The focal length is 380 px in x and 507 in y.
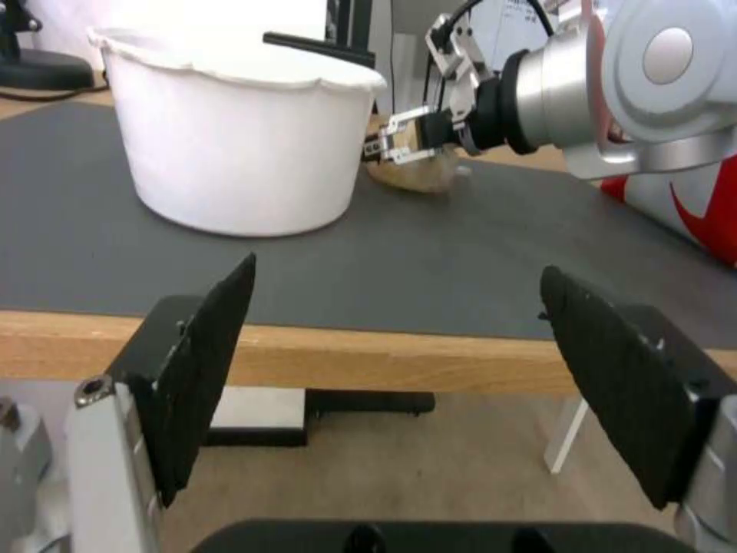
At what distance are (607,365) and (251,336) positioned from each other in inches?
7.03

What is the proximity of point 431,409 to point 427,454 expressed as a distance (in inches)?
6.14

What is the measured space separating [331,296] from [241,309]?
0.136 m

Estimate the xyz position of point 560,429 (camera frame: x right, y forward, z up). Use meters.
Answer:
(0.617, 1.189, -0.366)

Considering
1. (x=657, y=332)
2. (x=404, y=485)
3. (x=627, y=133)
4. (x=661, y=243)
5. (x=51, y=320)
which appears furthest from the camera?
(x=404, y=485)

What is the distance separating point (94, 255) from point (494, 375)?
273mm

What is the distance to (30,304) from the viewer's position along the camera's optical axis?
0.674 feet

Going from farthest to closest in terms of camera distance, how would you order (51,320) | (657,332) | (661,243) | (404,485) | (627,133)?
(404,485) > (661,243) > (627,133) > (51,320) > (657,332)

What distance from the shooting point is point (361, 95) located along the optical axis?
283 millimetres

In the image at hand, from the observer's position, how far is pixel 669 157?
0.904 feet

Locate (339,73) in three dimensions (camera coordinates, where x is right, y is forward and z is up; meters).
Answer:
(-0.030, 0.391, 0.160)

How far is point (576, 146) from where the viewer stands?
304 millimetres

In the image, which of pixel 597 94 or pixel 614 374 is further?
pixel 597 94

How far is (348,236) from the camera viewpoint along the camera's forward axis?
0.323 m

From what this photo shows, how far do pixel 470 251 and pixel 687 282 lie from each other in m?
0.218

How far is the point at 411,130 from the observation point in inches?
15.40

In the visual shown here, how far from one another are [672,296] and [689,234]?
0.489ft

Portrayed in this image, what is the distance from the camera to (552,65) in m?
0.289

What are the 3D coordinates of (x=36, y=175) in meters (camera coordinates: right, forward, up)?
(-0.285, 0.317, 0.066)

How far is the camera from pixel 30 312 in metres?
0.204

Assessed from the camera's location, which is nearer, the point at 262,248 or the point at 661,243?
the point at 262,248

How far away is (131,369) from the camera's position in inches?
3.11

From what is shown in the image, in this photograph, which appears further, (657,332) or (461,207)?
(461,207)
